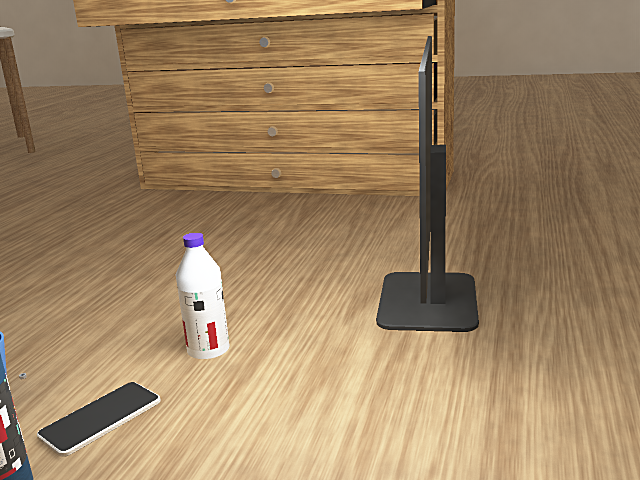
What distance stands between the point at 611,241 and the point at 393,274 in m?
0.490

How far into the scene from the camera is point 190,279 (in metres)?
1.017

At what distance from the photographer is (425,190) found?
868 mm

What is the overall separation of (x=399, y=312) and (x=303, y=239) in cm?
44.3

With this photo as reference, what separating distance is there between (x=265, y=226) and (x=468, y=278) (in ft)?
1.864

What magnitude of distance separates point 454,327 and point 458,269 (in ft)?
0.840

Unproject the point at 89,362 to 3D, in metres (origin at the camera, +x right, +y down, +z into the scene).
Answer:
(-0.370, 0.197, 1.077)

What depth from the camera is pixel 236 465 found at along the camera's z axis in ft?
2.696

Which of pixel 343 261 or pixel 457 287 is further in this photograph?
pixel 343 261

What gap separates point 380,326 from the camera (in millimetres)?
1121

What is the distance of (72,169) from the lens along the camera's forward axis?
2.314m

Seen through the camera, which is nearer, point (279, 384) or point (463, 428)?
point (463, 428)

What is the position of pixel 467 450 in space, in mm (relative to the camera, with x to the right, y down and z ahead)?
(181, 258, 821)

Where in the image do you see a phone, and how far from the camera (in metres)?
(97, 418), 0.918 metres

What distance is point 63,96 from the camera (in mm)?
4100

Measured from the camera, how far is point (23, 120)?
256.4 cm

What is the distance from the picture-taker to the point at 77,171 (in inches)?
89.87

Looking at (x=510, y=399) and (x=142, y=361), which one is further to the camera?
(x=142, y=361)
